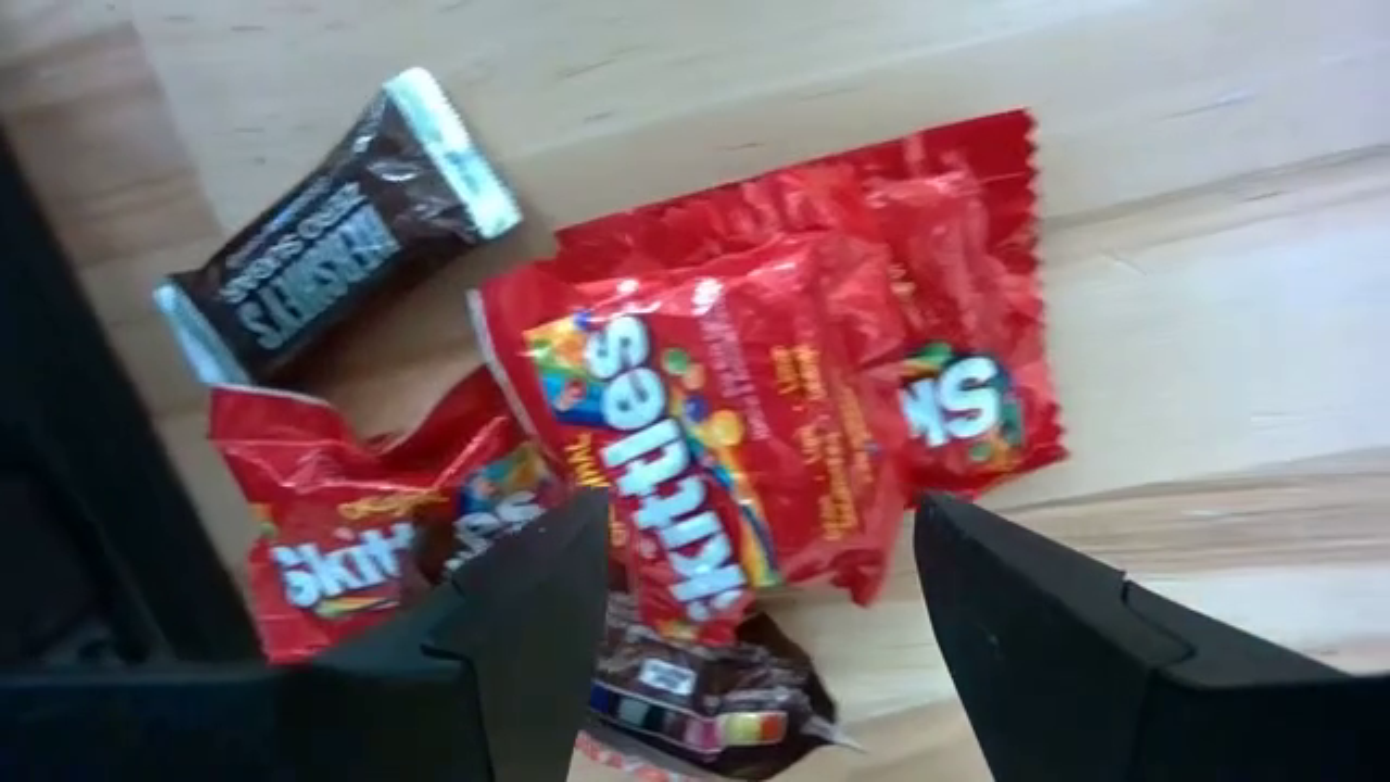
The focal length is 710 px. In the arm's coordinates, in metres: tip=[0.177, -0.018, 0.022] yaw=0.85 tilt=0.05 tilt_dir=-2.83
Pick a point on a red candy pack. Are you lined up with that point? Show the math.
Red candy pack: at (698, 402)
Going straight down, the gripper lands at: (765, 506)
Error right in the image: about -0.011 m
Error up in the image: about 0.016 m
Image right, in the arm's axes = (cos(yaw), sin(yaw)) = (cos(0.85), sin(0.85)) = (0.660, 0.751)
Image up, in the arm's axes = (-sin(yaw), cos(yaw)) = (-0.751, 0.660)
Move = error right * image right + error up * image up = -0.011 * (0.660, 0.751) + 0.016 * (-0.751, 0.660) = (-0.019, 0.002) m
Target = tip + move = (0.177, -0.018) + (-0.019, 0.002) = (0.158, -0.016) m
Length of the move = sqrt((-0.019)^2 + 0.002^2) = 0.019 m
Lined up (within 0.02 m)? 0.019 < 0.02, so yes
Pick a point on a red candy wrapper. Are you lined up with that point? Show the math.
Red candy wrapper: at (344, 492)
Going straight down, the gripper lands at: (765, 506)
Error right in the image: about -0.078 m
Error up in the image: about -0.006 m
Image right, in the arm's axes = (cos(yaw), sin(yaw)) = (cos(0.85), sin(0.85)) = (0.660, 0.751)
Image up, in the arm's axes = (-sin(yaw), cos(yaw)) = (-0.751, 0.660)
Move = error right * image right + error up * image up = -0.078 * (0.660, 0.751) + (-0.006) * (-0.751, 0.660) = (-0.047, -0.063) m
Target = tip + move = (0.177, -0.018) + (-0.047, -0.063) = (0.130, -0.081) m
Length of the move = sqrt((-0.047)^2 + (-0.063)^2) = 0.079 m
Lined up (within 0.02 m)? 0.079 >= 0.02, so no
